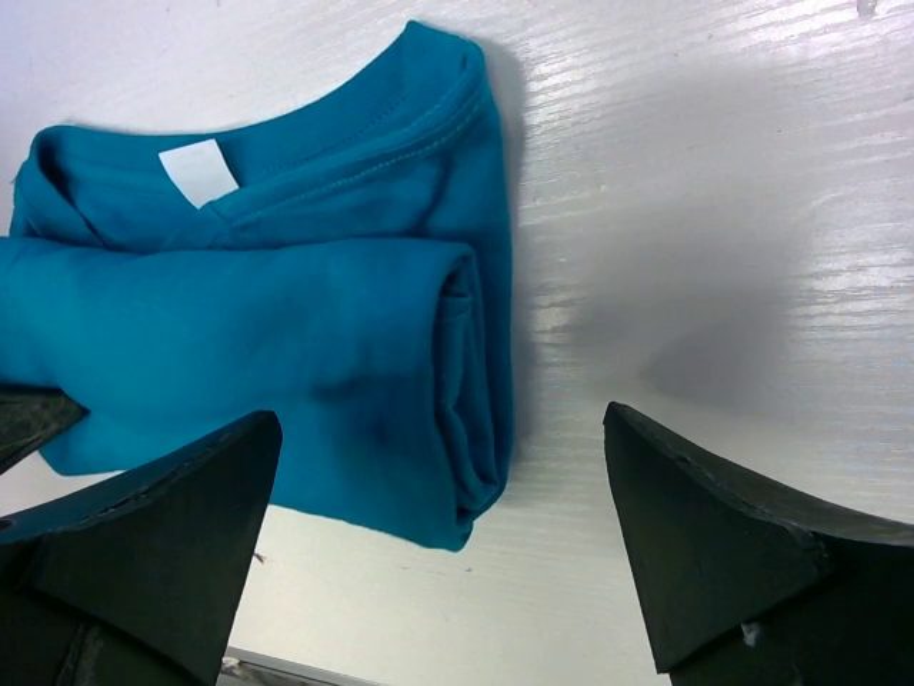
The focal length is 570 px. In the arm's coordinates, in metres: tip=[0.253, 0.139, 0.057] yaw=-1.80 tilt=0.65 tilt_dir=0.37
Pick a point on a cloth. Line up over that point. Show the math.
Cloth: pixel (332, 296)
Going straight down, the gripper lands at: (440, 420)
Error right in the picture ≈ -0.030 m
Error up in the picture ≈ 0.031 m
Picture right, in the arm's axes = (cos(yaw), sin(yaw)) = (cos(-1.80), sin(-1.80)) = (-0.227, -0.974)
Picture up, in the arm's axes = (-sin(yaw), cos(yaw)) = (0.974, -0.227)
Move = error right · picture right + error up · picture up = -0.030 · (-0.227, -0.974) + 0.031 · (0.974, -0.227) = (0.037, 0.022) m
Goal = tip + move = (0.253, 0.139) + (0.037, 0.022) = (0.290, 0.161) m
Distance to move = √(0.037² + 0.022²) = 0.043 m
Lined up already (within 0.02 m)? 0.043 ≥ 0.02, so no
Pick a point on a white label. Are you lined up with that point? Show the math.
White label: pixel (194, 167)
Going straight down, the gripper lands at: (440, 420)
Error right in the picture ≈ -0.097 m
Error up in the picture ≈ 0.063 m
Picture right, in the arm's axes = (cos(yaw), sin(yaw)) = (cos(-1.80), sin(-1.80)) = (-0.227, -0.974)
Picture up, in the arm's axes = (-sin(yaw), cos(yaw)) = (0.974, -0.227)
Move = error right · picture right + error up · picture up = -0.097 · (-0.227, -0.974) + 0.063 · (0.974, -0.227) = (0.083, 0.080) m
Goal = tip + move = (0.253, 0.139) + (0.083, 0.080) = (0.336, 0.219) m
Distance to move = √(0.083² + 0.080²) = 0.115 m
Lined up (within 0.02 m)? 0.115 ≥ 0.02, so no
